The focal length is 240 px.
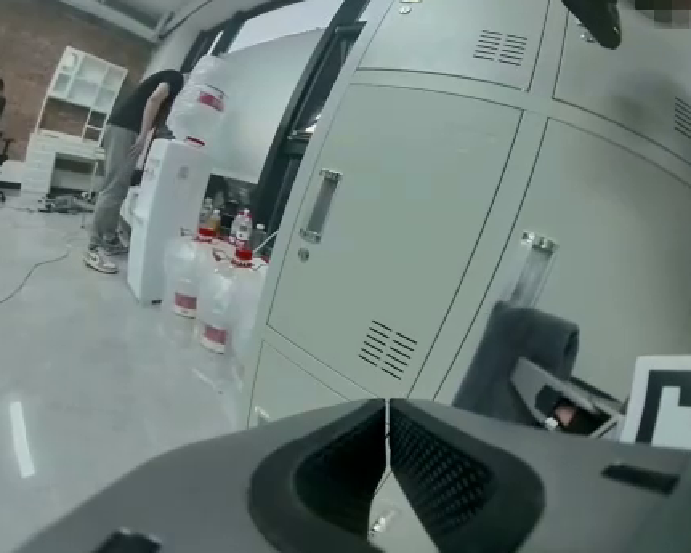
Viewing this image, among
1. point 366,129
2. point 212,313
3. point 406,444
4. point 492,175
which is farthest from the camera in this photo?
point 212,313

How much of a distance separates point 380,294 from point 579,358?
245 millimetres

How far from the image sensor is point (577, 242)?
0.597ft

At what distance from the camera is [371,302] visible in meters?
0.305

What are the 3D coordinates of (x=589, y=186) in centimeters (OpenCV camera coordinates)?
(25.4, -9.8, 17.1)

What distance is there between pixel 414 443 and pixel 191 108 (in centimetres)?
149.9

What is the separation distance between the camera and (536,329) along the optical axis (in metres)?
0.168

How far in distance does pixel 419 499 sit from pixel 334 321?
0.265 m

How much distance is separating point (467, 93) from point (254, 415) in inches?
25.14

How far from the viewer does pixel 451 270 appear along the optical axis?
25.3 cm

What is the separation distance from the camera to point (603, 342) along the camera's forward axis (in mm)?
167

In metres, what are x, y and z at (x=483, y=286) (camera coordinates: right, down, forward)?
(0.149, 0.011, 0.236)

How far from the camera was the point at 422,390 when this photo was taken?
27.4 centimetres

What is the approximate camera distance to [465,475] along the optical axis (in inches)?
2.11

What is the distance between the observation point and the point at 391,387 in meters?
0.294

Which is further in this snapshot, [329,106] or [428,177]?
[329,106]

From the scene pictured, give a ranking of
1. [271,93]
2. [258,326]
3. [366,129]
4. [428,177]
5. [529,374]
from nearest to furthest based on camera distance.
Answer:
[529,374] → [428,177] → [366,129] → [258,326] → [271,93]

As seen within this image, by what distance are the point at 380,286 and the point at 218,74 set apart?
1.422 meters

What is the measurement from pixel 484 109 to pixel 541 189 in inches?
4.65

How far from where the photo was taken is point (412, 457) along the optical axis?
8.1cm

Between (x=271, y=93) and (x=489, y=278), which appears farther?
(x=271, y=93)

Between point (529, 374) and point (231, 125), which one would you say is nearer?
point (529, 374)

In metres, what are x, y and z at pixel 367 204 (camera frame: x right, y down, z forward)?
(0.028, -0.093, 0.303)
